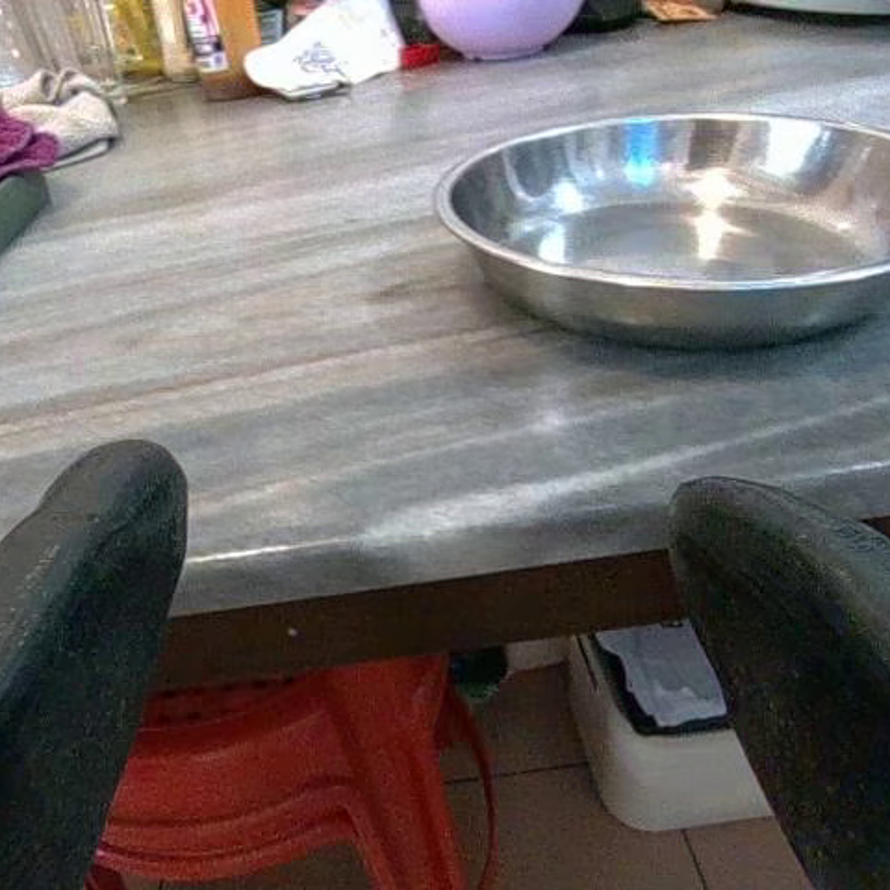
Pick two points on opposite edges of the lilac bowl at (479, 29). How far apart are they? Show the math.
Real size: about 9.9 cm
Opposite edges: (432, 29), (562, 29)
Apparent size = 562 - 432 = 130 px
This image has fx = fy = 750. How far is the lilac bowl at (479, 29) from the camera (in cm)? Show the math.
Distance from the camera = focal length * real size / apparent size = 750 * 9.9 / 130 = 57.1 cm
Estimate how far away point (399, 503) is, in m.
0.18
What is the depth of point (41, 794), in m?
0.06
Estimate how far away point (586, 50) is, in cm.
57.1
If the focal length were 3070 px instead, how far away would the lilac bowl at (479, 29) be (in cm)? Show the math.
Distance from the camera = focal length * real size / apparent size = 3070 * 9.9 / 130 = 233.8 cm
